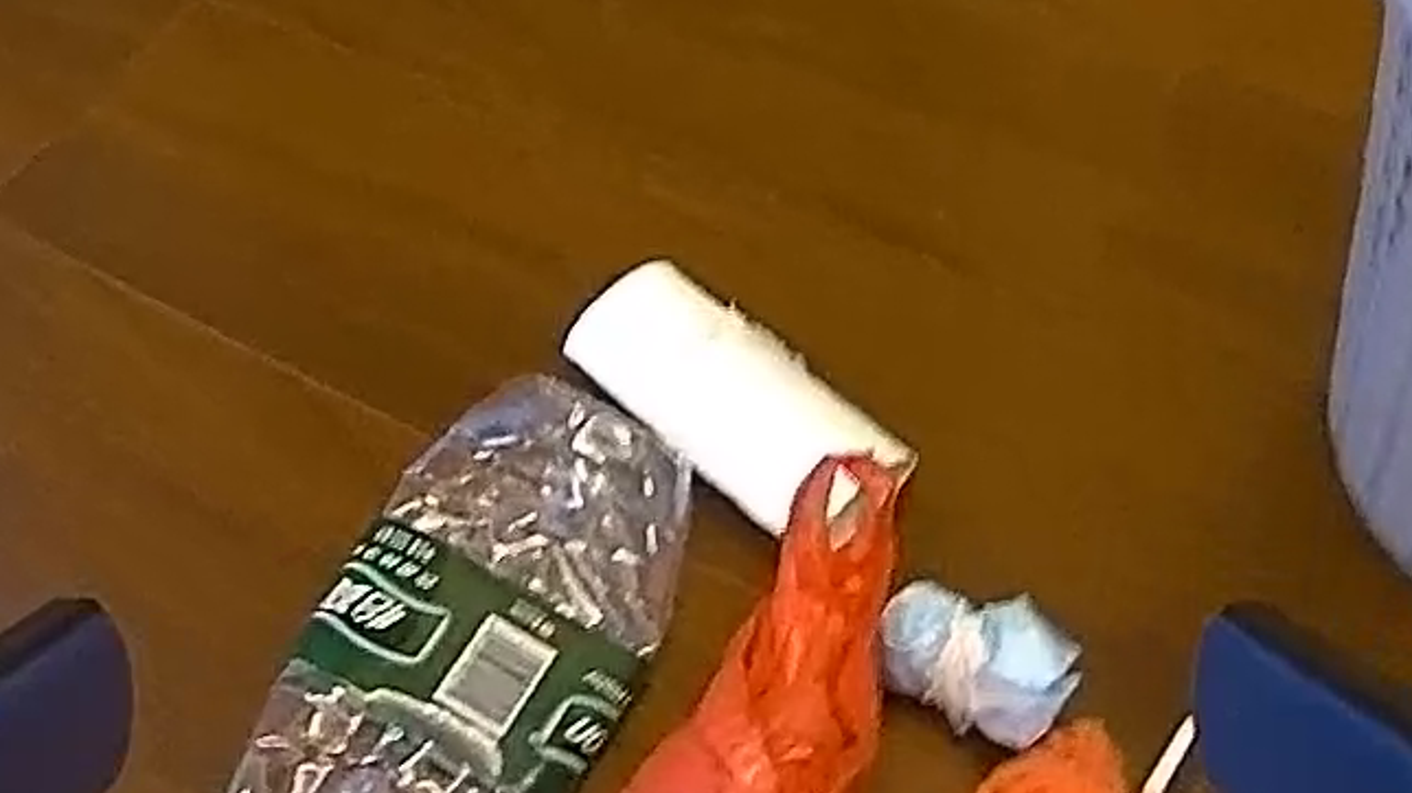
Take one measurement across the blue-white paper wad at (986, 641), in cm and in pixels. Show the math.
Physical size ≈ 4.2 cm
Endpoints: (941, 718), (1014, 596)
Size in pixels = √((1014 - 941)² + (718 - 596)²) = 142 px
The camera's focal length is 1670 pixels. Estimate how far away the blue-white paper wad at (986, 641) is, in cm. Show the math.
Distance from the camera = focal length × physical size / size in pixels = 1670 × 4.2 / 142 = 49.4 cm
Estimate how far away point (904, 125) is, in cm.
64.7
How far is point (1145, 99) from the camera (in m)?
0.654
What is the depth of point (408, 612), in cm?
48.3
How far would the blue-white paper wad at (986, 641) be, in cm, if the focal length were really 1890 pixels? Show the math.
Distance from the camera = focal length × physical size / size in pixels = 1890 × 4.2 / 142 = 55.9 cm
